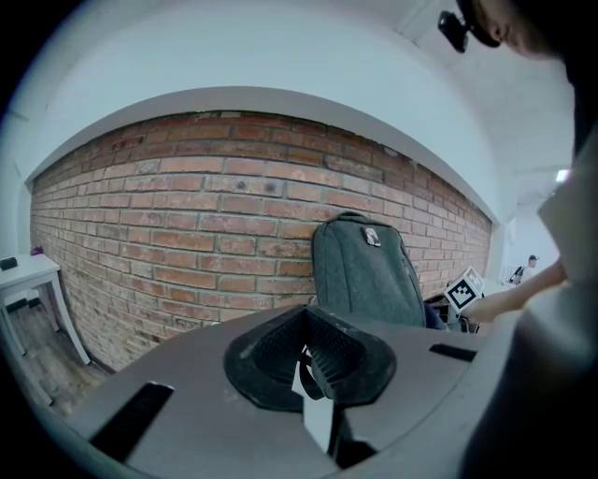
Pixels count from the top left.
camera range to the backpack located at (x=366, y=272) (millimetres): 265
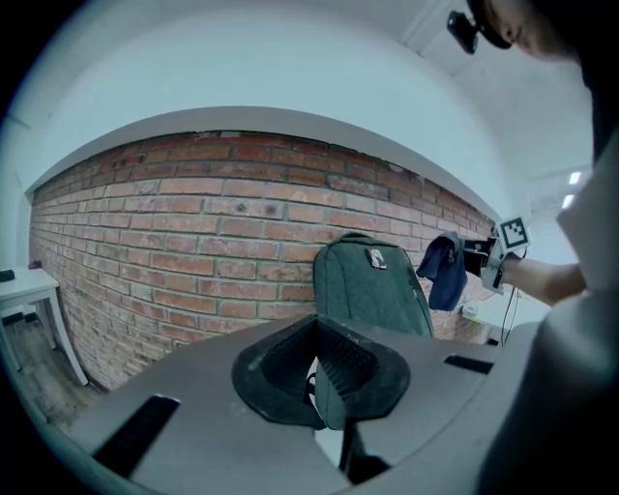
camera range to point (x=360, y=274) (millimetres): 299
